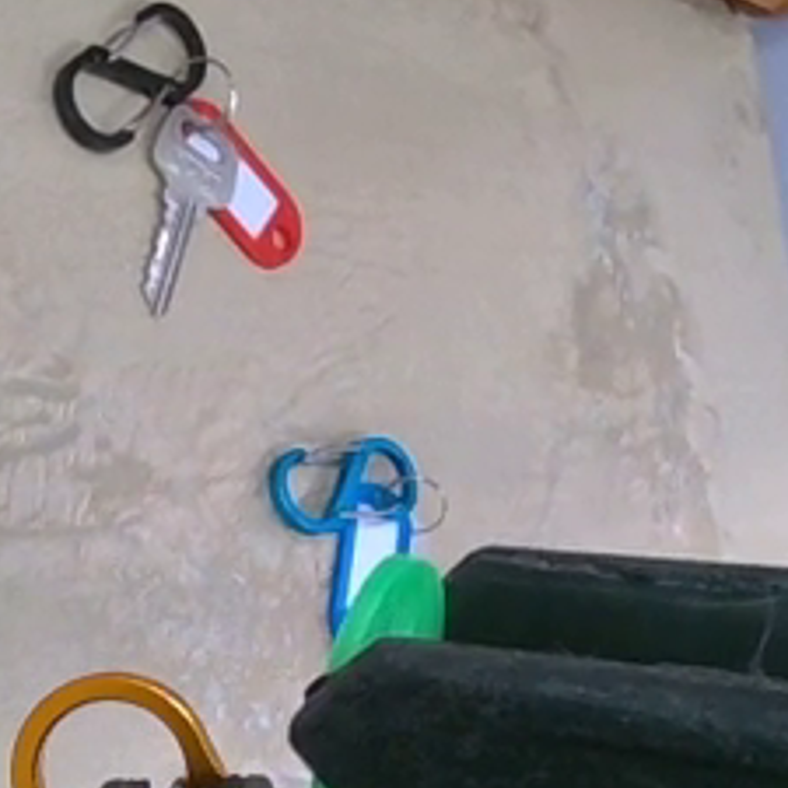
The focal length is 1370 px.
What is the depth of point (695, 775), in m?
0.098
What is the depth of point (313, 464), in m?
0.354
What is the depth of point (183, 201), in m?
0.329
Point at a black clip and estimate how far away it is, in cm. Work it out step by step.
Location: (103, 61)
Endpoints: (105, 43), (155, 111)
Span in the image = √((155 − 105)² + (111 − 43)²) = 84 px
Real span ≈ 1.9 cm
Distance = focal length × real span ÷ span in the image = 1370 × 1.9 ÷ 84 = 31.0 cm
